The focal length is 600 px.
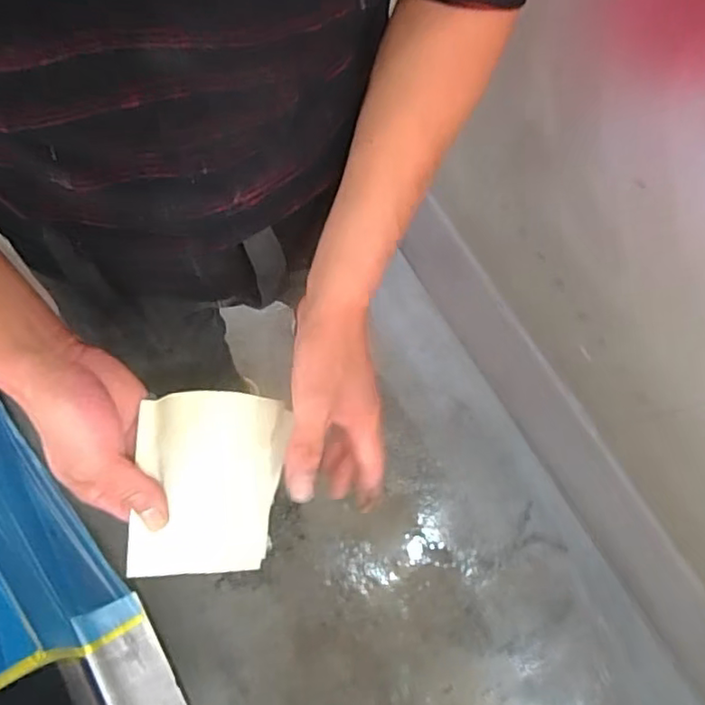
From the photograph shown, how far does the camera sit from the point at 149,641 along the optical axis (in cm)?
123.9

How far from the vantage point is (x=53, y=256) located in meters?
0.527

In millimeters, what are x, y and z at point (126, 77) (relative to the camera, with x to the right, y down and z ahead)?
(-112, -136, 296)

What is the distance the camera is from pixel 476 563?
1412 millimetres

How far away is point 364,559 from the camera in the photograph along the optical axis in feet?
4.691

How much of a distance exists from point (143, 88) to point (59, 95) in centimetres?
4.0

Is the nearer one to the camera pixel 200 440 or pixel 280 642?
pixel 200 440

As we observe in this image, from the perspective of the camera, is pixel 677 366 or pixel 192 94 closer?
pixel 192 94

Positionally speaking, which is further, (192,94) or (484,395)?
(484,395)

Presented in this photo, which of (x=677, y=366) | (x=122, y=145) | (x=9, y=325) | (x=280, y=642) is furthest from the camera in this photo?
(x=280, y=642)

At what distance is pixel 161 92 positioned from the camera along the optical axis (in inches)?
12.14

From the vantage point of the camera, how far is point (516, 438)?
1457 millimetres

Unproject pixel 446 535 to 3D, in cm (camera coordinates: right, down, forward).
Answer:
(22.6, 43.7, 143.5)

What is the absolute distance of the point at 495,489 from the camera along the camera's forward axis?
1448 millimetres

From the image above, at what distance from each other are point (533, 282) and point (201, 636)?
1064 mm

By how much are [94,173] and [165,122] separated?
6.3 centimetres

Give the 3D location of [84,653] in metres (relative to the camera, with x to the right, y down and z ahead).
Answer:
(-0.486, 0.545, 1.089)

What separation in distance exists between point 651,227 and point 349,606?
3.637ft

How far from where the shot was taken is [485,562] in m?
1.423

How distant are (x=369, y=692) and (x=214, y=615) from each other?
395mm

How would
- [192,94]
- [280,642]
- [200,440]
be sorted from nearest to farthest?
[192,94] < [200,440] < [280,642]

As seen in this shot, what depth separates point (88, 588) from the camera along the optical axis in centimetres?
119.8

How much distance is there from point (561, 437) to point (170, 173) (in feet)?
3.194
